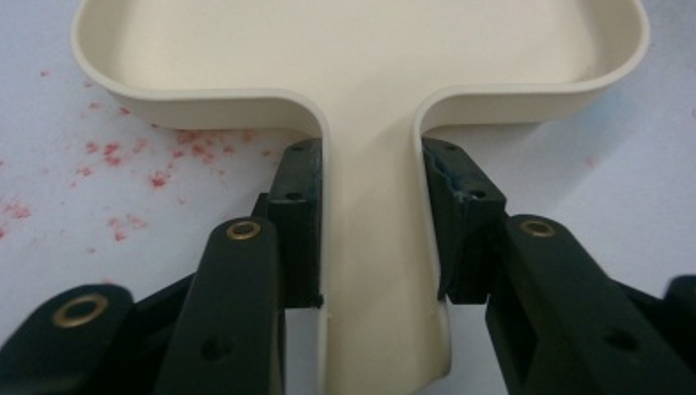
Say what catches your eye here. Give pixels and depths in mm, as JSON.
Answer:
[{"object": "dustpan", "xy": [365, 38], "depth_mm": 132}]

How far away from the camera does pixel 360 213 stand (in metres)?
0.105

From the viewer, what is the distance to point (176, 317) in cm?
6.5

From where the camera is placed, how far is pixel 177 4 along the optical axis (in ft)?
0.449

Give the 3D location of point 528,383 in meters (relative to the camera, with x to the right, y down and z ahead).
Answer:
(0.028, 0.029, 0.060)

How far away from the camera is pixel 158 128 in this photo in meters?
0.137

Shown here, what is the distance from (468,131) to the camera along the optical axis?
135 millimetres

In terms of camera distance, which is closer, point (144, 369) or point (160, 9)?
point (144, 369)

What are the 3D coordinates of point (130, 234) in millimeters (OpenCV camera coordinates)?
(-71, 12, 126)

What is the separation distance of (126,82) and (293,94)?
5.8cm

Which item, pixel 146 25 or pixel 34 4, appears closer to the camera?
pixel 146 25

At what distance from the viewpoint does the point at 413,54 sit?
128mm

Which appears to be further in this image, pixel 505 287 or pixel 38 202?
pixel 38 202

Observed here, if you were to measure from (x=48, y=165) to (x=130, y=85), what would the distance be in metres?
0.045

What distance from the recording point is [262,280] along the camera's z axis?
0.187 feet

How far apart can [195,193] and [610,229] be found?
5.55 inches

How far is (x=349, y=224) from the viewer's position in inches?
4.10

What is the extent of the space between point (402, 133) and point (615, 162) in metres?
0.082
